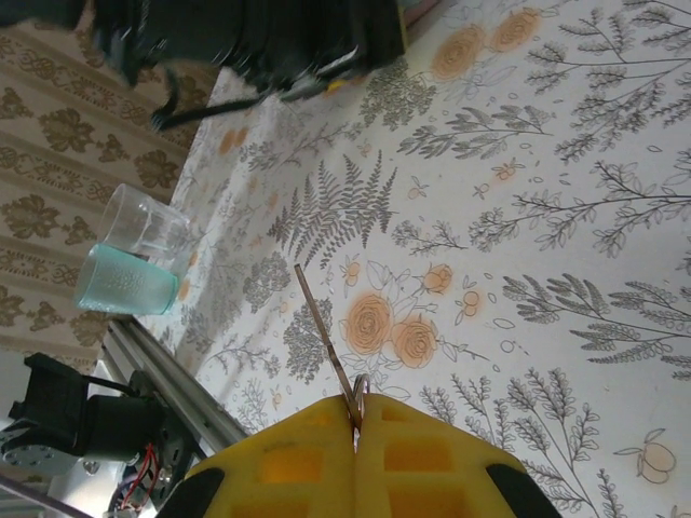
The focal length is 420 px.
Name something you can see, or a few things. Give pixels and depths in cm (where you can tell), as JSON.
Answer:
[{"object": "blue-tinted cup", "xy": [136, 263], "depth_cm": 49.9}, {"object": "key", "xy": [324, 334]}]

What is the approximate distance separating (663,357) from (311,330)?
214 millimetres

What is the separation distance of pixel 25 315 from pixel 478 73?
70.6 cm

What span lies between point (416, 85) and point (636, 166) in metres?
0.17

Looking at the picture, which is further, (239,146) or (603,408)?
(239,146)

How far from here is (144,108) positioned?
0.69 m

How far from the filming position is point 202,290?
0.47 metres

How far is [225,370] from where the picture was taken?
38.4cm

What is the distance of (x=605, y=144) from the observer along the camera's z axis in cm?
19.7

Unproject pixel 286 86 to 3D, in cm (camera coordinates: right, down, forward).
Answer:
(-4.2, -11.6, 28.3)

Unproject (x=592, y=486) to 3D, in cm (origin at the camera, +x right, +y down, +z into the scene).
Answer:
(9.4, 8.7, 16.0)

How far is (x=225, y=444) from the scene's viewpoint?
13.71 inches

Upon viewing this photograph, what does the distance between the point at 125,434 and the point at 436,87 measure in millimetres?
419

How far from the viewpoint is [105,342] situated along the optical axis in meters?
0.69

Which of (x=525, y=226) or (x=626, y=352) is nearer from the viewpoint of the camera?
(x=626, y=352)

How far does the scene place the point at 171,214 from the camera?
1.836 ft

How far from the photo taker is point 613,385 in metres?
0.17

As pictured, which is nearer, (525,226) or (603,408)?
(603,408)
